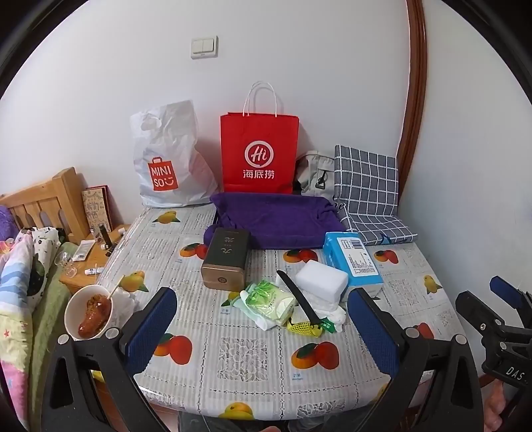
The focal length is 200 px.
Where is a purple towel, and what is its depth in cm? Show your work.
Position in the image: (279, 221)
Edge pixels: (217, 219), (341, 224)
Apparent span = sqrt((341 - 217)**2 + (224 - 219)**2) = 124 px
Real span ~ 34.1 cm
Depth = focal length * real span / apparent span = 200 * 34.1 / 124 = 55.0 cm
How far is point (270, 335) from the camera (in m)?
0.320
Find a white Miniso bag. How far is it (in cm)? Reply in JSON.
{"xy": [176, 176], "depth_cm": 51.7}
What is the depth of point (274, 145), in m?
0.567
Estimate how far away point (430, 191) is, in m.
0.571
